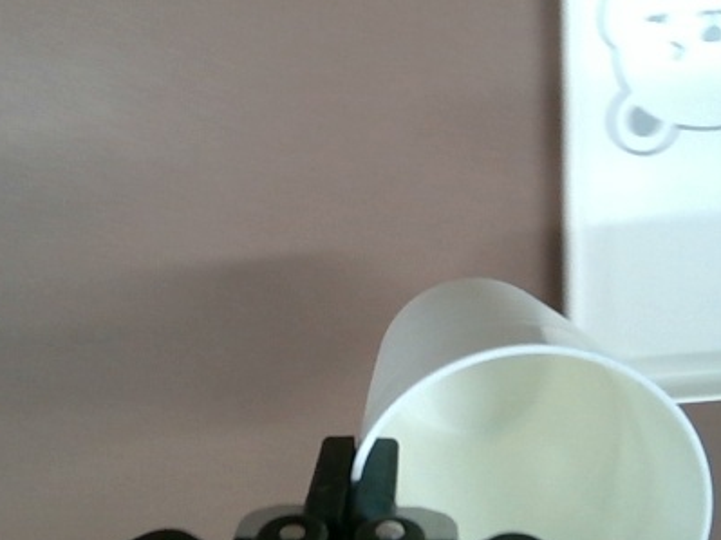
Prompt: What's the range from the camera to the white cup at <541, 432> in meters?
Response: 0.209 meters

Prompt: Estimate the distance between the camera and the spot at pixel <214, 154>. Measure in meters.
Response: 0.310 meters

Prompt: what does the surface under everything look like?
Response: a plain brownish-pink surface

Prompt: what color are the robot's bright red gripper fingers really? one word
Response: black

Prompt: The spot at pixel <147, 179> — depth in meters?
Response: 0.313 meters

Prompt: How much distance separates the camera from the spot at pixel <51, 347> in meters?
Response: 0.331 meters

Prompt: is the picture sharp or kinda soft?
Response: it's a bit soft and grainy, without much crisp detail.

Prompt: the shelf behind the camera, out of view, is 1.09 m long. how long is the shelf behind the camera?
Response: the shelf behind the camera is 1.09 m long.

